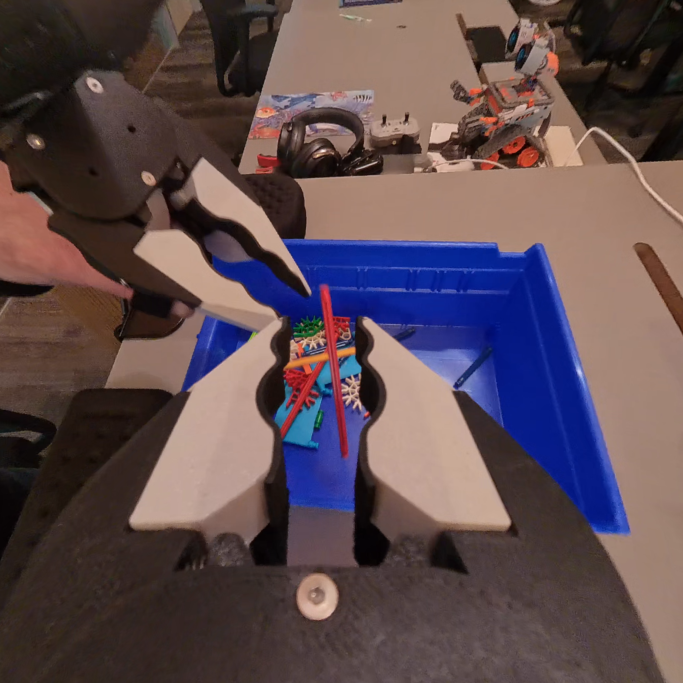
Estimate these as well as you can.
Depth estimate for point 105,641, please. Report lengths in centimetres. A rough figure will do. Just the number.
4
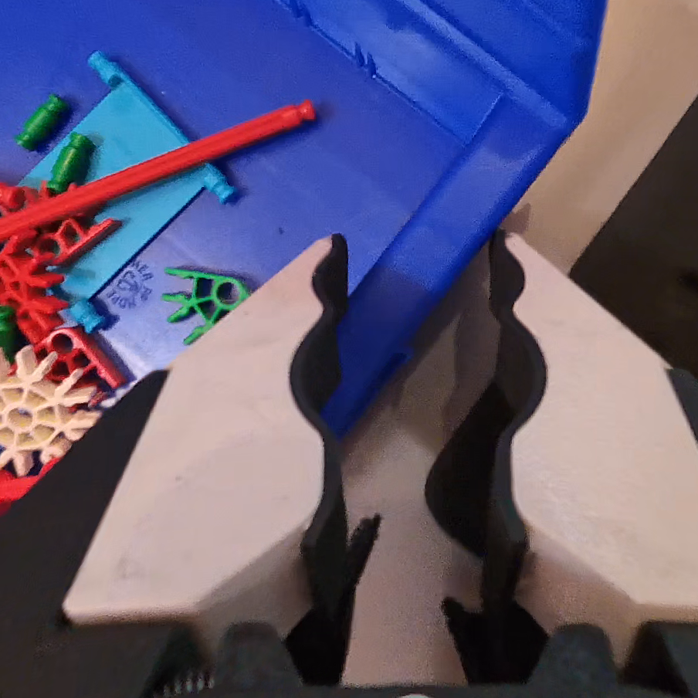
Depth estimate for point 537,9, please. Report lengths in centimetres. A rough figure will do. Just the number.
10
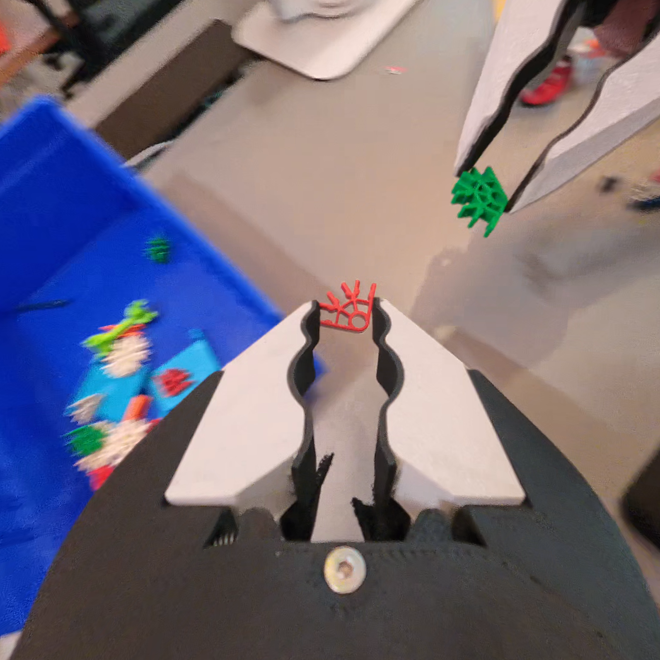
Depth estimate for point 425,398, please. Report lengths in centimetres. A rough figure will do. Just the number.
8
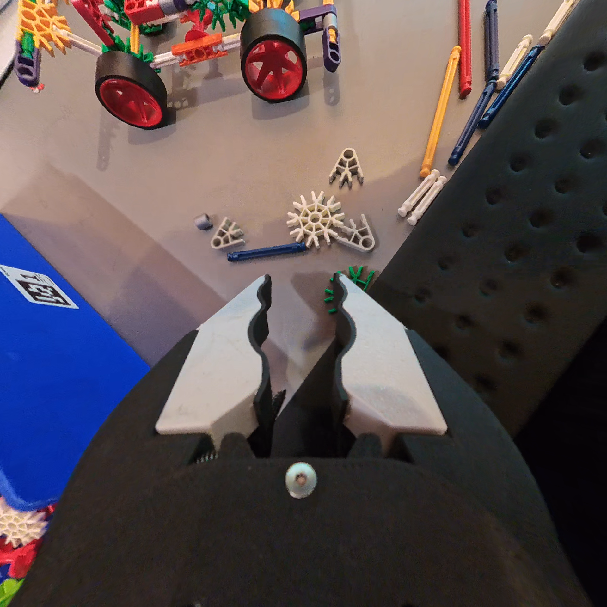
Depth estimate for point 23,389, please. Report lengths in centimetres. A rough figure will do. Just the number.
10
